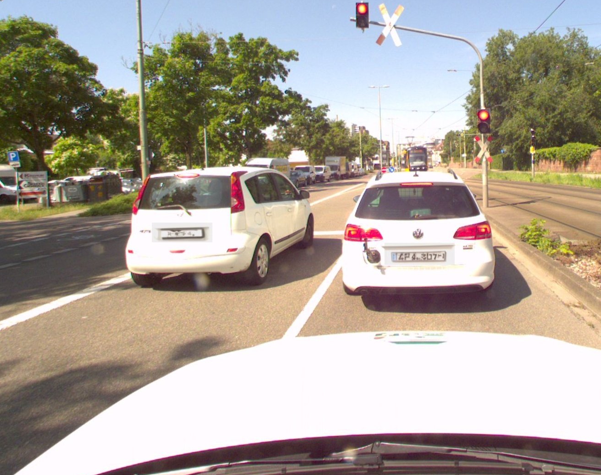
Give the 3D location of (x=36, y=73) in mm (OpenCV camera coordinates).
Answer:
(-11890, -7708, 23179)

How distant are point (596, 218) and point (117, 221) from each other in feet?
50.7

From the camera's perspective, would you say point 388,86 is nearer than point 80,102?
No

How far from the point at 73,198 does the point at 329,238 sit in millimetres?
26523

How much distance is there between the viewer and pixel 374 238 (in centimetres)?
482

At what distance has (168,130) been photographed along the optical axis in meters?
26.6

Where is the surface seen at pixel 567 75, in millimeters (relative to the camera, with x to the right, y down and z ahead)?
(31949, -18909, 46031)

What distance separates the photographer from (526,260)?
6.37 meters

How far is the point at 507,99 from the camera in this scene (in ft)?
161

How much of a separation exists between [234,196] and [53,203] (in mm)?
25553

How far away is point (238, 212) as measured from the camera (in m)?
5.86

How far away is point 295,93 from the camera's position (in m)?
38.0

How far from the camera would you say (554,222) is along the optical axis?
8.89m

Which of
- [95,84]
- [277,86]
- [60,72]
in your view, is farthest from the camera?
[277,86]

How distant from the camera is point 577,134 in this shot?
150 feet

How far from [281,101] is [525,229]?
108 ft

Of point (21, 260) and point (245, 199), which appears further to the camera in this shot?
point (21, 260)

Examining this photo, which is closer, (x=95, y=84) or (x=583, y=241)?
(x=583, y=241)

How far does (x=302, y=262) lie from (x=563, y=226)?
17.2 ft

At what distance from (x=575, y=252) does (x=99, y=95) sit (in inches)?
1015

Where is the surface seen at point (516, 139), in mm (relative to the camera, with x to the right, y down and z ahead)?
(25096, -10945, 46856)

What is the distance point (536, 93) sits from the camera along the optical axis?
46.2 meters

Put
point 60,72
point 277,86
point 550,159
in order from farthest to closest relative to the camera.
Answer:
1. point 550,159
2. point 277,86
3. point 60,72
